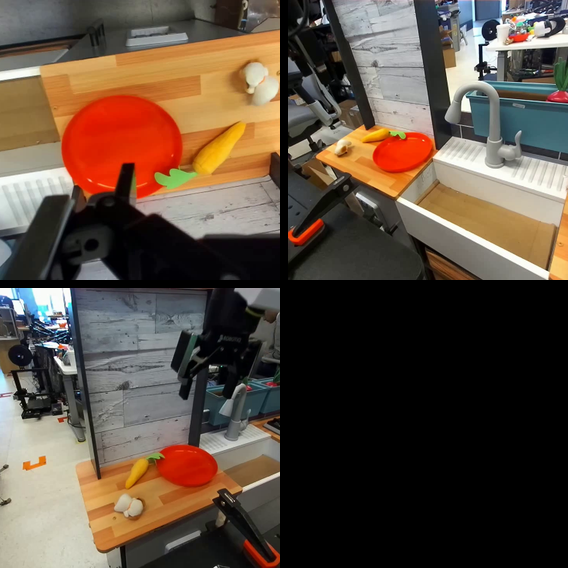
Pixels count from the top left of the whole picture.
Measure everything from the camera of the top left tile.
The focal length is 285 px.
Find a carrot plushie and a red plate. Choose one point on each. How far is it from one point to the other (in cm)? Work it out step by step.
Carrot plushie: at (218, 149), depth: about 45.6 cm
Red plate: at (119, 132), depth: about 44.9 cm
Offset in the image plane: about 16.0 cm
Depth offset = 45.6 - 44.9 = 0.7 cm
Straight-line distance = sqrt(offset in the image plane^2 + depth offset^2) = sqrt(16.0^2 + 0.7^2) = 16.0 cm
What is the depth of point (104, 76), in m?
0.409
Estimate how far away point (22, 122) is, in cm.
50.3
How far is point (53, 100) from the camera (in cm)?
41.6
